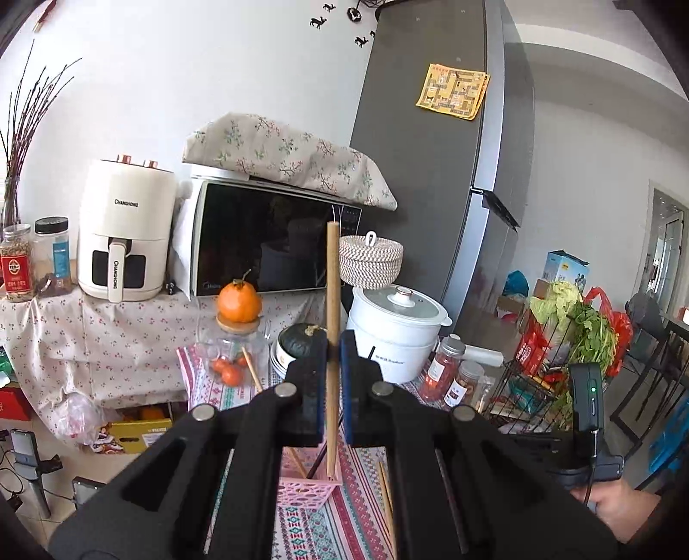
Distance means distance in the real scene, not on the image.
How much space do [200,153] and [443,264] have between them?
69.2 centimetres

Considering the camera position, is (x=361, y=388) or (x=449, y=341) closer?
(x=361, y=388)

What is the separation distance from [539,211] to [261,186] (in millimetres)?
2913

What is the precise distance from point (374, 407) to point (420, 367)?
1.839 ft

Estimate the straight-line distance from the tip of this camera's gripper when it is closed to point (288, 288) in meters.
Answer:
0.555

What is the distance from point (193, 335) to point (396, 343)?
0.462 metres

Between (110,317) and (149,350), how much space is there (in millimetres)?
116

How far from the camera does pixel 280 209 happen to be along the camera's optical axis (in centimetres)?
57.3

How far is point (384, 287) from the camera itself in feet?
2.175

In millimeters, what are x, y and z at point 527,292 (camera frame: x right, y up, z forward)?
(2020, -221, 2203)

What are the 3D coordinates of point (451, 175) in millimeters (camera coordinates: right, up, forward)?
(359, 289, 707)

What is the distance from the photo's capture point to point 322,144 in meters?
0.560

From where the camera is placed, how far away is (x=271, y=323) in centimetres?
70.1

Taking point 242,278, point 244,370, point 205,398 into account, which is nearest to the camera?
point 205,398

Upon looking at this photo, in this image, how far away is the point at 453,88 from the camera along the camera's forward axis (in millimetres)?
650

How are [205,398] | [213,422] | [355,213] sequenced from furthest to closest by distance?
[355,213] → [205,398] → [213,422]

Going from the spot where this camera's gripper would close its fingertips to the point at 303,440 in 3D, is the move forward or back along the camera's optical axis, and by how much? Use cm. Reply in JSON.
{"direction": "back", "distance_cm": 6.5}

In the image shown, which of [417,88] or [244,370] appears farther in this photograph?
[417,88]

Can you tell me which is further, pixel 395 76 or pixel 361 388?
pixel 395 76

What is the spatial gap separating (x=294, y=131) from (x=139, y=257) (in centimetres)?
42.2

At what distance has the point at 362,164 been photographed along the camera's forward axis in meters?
0.661

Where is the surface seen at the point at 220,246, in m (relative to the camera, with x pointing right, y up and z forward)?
(-0.230, 0.050, 0.506)

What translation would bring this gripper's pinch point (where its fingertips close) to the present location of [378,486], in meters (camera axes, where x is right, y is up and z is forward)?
(0.069, -0.289, 0.166)

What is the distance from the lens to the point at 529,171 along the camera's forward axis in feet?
3.470

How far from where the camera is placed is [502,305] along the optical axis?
2.294 meters

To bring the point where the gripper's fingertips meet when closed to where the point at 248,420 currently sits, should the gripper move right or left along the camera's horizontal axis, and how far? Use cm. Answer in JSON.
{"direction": "left", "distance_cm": 2.3}

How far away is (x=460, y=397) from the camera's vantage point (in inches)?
18.13
